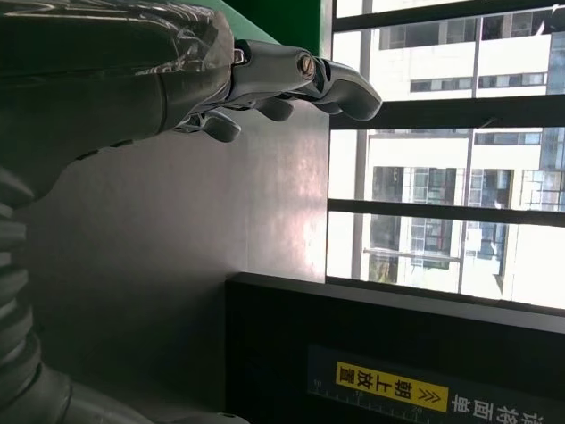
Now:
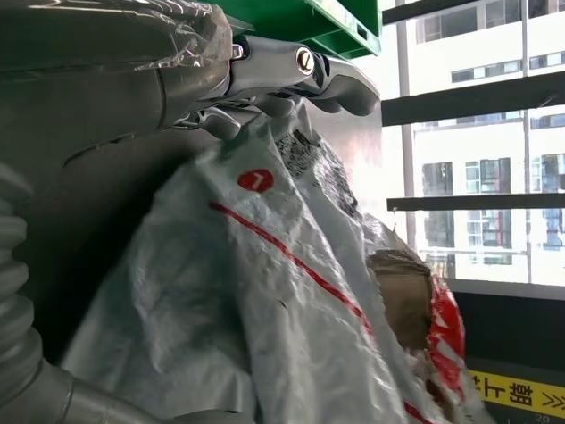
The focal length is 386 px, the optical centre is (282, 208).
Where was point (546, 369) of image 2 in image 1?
[424, 369]
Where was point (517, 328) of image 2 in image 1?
[405, 334]
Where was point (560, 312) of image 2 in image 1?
[438, 323]
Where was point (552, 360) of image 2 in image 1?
[429, 362]
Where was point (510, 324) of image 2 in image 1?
[400, 331]
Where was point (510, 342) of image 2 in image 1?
[398, 346]
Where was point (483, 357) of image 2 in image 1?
[376, 357]
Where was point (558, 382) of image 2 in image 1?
[431, 380]
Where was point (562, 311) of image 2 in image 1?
[440, 323]
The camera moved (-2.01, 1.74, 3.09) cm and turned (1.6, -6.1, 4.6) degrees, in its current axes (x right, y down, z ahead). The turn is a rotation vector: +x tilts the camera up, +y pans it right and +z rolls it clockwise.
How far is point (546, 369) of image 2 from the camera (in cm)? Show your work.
In image 1: (424, 369)
Lens distortion: small
Corrected for the turn = (424, 369) rotated by (-1.6, 6.1, -4.6) degrees = (489, 376)
Disparity in x = 489 - 546 = -57 px
Pixels from centre = 489 - 282 = 207 px
Depth = (focal length * move right - pixels from centre * move ahead) / disparity = (386 * (-2.01) - 207 * 3.09) / (-57) = (-775.86 - 639.63) / (-57) = -1415.49 / (-57) = 24.8 cm
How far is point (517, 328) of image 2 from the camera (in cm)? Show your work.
In image 1: (405, 334)
Lens distortion: small
Corrected for the turn = (405, 334) rotated by (-1.6, 6.1, -4.6) degrees = (464, 339)
Disparity in x = 464 - 517 = -53 px
Pixels from centre = 464 - 282 = 182 px
Depth = (focal length * move right - pixels from centre * move ahead) / disparity = (386 * (-2.01) - 182 * 3.09) / (-53) = (-775.86 - 562.38) / (-53) = -1338.24 / (-53) = 25.2 cm
